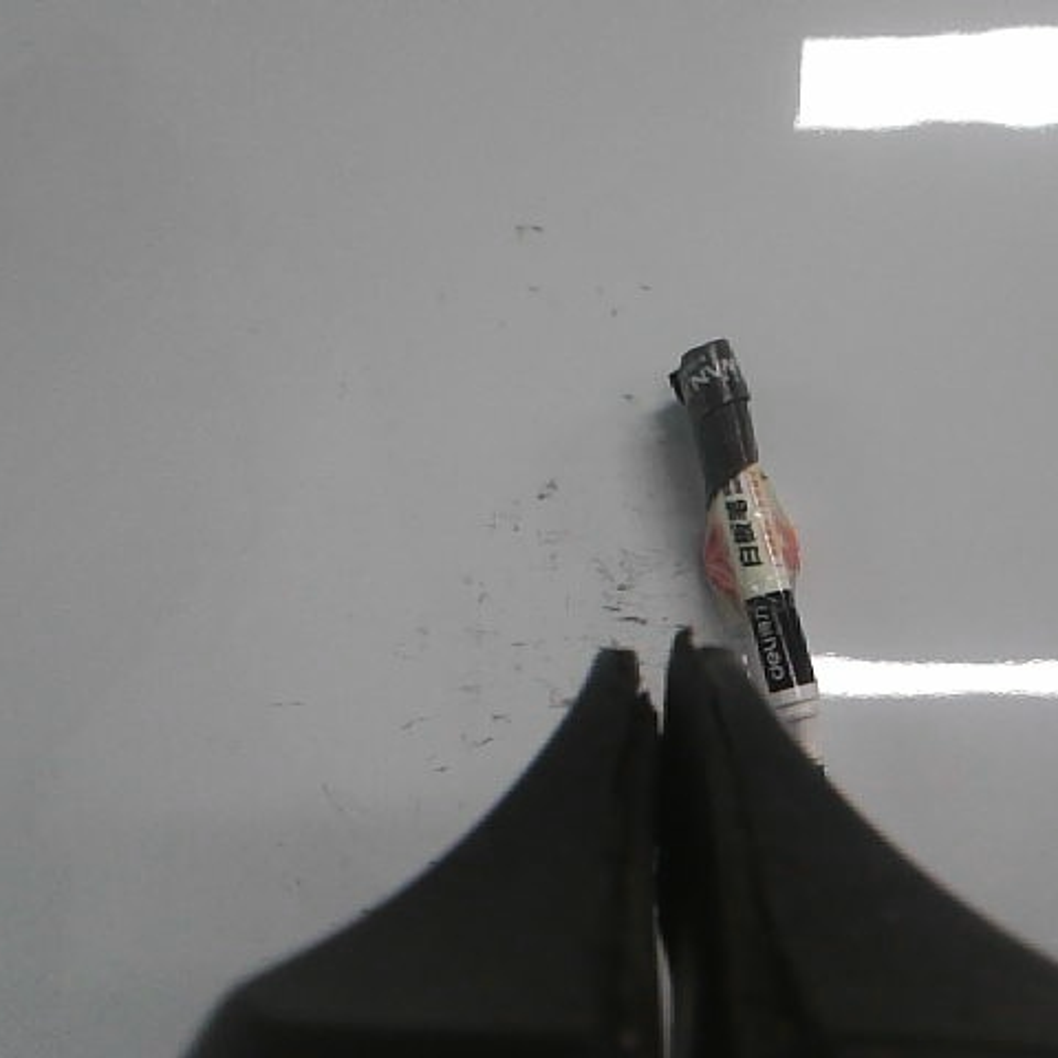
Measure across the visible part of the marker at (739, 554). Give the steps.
Real span: about 2.9 cm
Endpoints: (704, 561), (797, 544)
Apparent span = sqrt((797 - 704)^2 + (561 - 544)^2) = 95 px
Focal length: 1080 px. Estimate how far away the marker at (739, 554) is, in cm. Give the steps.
Distance from the camera = focal length * real span / apparent span = 1080 * 2.9 / 95 = 33.0 cm
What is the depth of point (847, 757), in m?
0.330
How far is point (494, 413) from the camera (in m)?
0.355
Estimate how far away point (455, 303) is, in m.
0.363
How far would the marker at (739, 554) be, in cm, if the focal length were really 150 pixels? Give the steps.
Distance from the camera = focal length * real span / apparent span = 150 * 2.9 / 95 = 4.6 cm
